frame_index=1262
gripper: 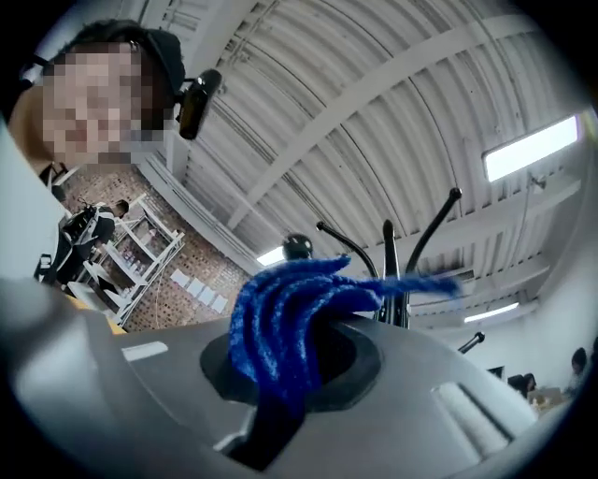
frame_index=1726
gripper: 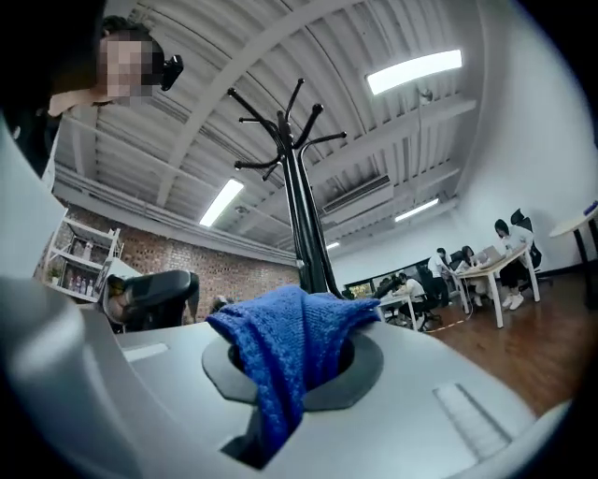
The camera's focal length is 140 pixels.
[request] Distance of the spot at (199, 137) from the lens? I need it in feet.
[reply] Somewhere near 4.8 feet.
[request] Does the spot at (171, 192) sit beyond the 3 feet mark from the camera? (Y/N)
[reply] Y
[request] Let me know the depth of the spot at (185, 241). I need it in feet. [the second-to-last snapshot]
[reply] It's 7.9 feet away.
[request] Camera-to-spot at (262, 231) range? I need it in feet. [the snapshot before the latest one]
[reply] That's 9.3 feet.
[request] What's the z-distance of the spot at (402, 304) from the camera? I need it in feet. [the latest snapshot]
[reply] 8.3 feet from the camera.
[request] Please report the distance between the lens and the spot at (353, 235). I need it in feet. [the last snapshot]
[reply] Around 15.5 feet.
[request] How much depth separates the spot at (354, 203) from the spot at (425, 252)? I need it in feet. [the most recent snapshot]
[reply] The gap is 2.4 feet.
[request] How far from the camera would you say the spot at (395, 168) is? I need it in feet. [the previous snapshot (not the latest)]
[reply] The spot at (395, 168) sits about 3.9 feet away.
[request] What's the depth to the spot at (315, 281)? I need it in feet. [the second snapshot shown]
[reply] I'd estimate 0.6 feet.
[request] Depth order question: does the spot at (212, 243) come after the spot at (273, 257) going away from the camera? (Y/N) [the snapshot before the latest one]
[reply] Y
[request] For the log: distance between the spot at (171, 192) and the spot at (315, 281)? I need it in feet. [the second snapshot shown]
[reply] Around 10.5 feet.
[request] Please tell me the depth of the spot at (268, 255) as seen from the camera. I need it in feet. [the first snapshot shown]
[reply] The camera is 7.0 feet from the spot at (268, 255).
